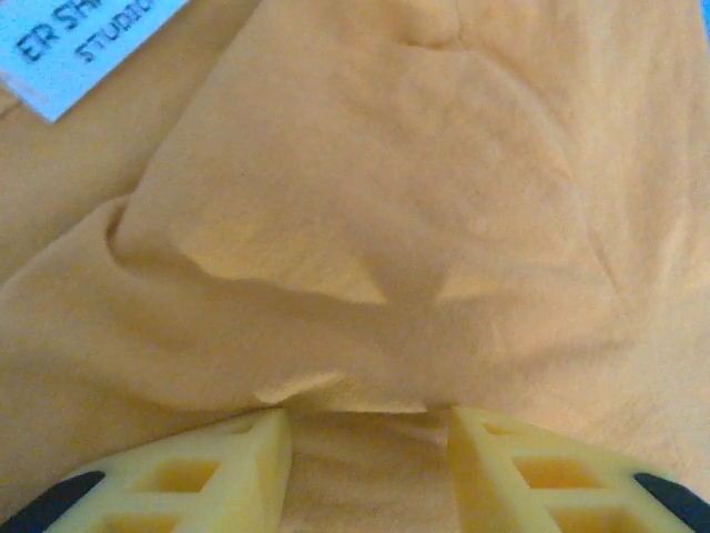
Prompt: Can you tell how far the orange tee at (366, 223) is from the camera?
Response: Roughly 9.2 centimetres

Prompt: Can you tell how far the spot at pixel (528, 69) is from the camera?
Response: Roughly 11.0 centimetres

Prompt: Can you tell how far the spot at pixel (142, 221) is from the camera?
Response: Roughly 7.8 centimetres

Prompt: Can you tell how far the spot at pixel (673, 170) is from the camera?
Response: Roughly 12.7 centimetres

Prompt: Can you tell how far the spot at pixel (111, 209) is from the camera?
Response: Roughly 7.9 centimetres

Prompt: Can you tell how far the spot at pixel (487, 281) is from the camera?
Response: Roughly 10.1 centimetres

